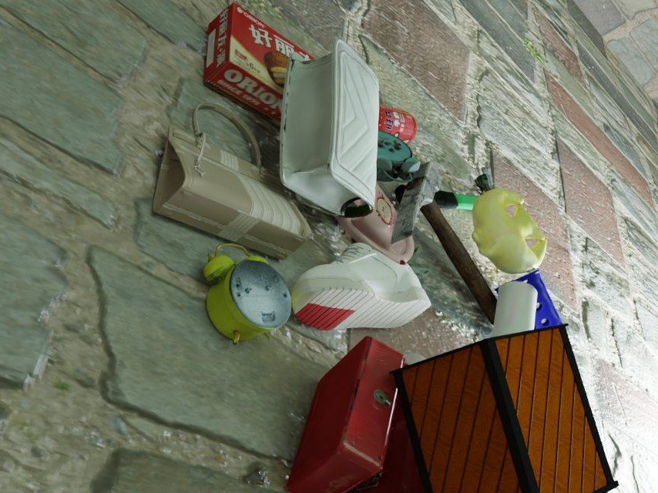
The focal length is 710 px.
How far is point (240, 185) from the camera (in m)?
0.831
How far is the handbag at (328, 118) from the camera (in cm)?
93.1
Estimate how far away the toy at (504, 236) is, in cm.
127.1
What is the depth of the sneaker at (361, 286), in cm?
92.0
